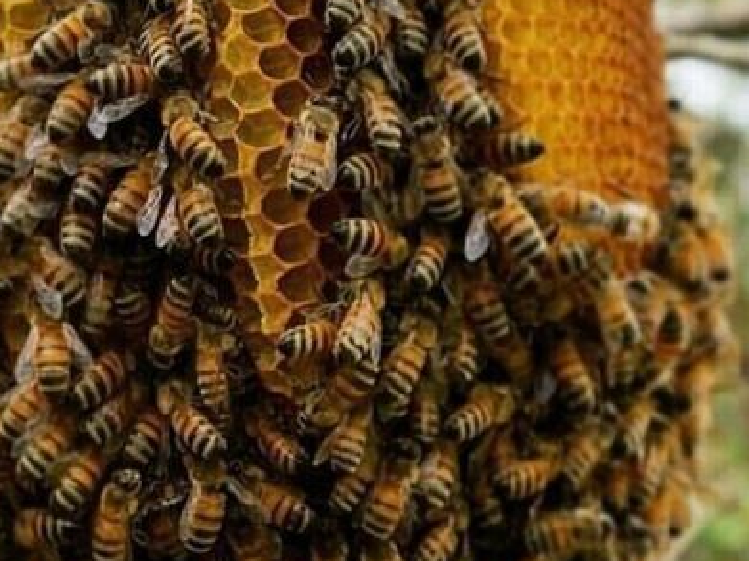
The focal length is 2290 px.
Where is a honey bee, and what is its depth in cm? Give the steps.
Location: (435, 171)
Opposite edges: (426, 115), (447, 221)
Span in pixels = √((447 - 426)² + (221 - 115)²) = 108 px
Physical span ≈ 1.4 cm
Distance = focal length · physical span / span in pixels = 2290 · 1.4 / 108 = 29.7 cm
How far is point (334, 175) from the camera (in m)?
0.293
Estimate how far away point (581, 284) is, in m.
0.308
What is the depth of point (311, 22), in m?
0.306
